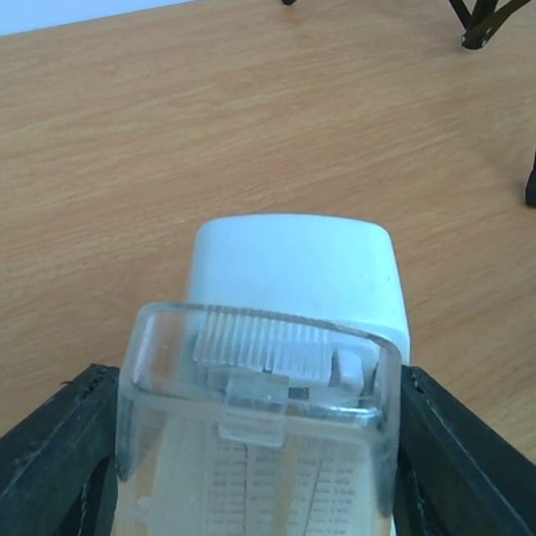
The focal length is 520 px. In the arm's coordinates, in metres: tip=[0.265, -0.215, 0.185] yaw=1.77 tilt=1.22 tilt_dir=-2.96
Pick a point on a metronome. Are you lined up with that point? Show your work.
Metronome: at (289, 284)
Where the gripper would land if lowered straight down: (255, 397)
Error right in the image ≈ 0.005 m
Error up in the image ≈ 0.011 m
Image right, in the arm's axes = (cos(yaw), sin(yaw)) = (cos(1.77), sin(1.77)) = (-0.198, 0.980)
Image up, in the arm's axes = (-sin(yaw), cos(yaw)) = (-0.980, -0.198)
Move = error right * image right + error up * image up = 0.005 * (-0.198, 0.980) + 0.011 * (-0.980, -0.198) = (-0.012, 0.003) m
Target = tip + move = (0.265, -0.215) + (-0.012, 0.003) = (0.253, -0.212) m
Distance to move = sqrt((-0.012)^2 + 0.003^2) = 0.012 m
Lined up (within 0.02 m)? 0.012 < 0.02, so yes
